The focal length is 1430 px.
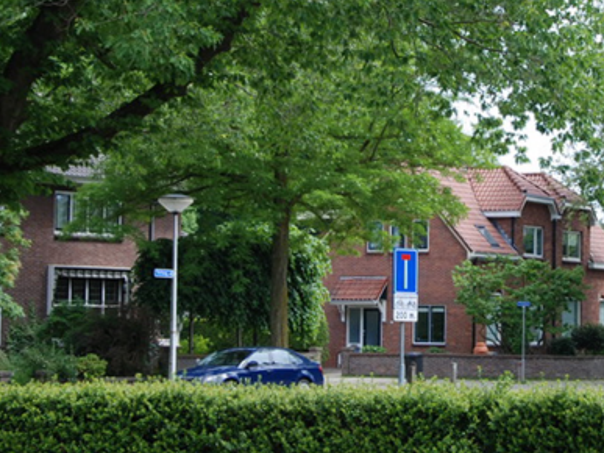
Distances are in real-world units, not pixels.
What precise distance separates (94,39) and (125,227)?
24040 mm

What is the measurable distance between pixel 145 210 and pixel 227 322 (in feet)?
23.2

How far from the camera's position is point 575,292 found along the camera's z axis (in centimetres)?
5227

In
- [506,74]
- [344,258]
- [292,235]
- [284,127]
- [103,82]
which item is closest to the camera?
[506,74]

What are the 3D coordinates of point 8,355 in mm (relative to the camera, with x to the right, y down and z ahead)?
(-8692, 3796, 44309)

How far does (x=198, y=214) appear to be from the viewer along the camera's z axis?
4683 centimetres

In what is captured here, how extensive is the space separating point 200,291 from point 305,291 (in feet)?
13.9

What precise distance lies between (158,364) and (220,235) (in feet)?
14.3

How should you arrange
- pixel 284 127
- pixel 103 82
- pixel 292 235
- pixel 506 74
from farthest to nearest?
pixel 292 235 → pixel 284 127 → pixel 103 82 → pixel 506 74

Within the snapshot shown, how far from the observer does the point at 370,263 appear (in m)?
60.2

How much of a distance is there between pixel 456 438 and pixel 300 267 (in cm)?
3647

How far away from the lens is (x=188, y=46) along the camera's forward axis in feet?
58.4

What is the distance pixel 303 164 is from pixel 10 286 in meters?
15.8

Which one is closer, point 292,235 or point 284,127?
point 284,127

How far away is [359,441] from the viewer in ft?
41.8

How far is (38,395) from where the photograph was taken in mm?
13699

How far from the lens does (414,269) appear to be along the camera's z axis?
81.9 feet

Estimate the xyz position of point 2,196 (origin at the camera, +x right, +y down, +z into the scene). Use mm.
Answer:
(-4308, -460, 21301)

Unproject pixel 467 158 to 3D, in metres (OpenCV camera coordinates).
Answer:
(4.38, -1.79, 37.78)

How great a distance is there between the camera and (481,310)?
52.6 metres

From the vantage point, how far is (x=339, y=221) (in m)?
41.4

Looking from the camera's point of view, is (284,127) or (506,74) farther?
(284,127)

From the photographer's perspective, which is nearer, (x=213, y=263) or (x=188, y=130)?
(x=188, y=130)
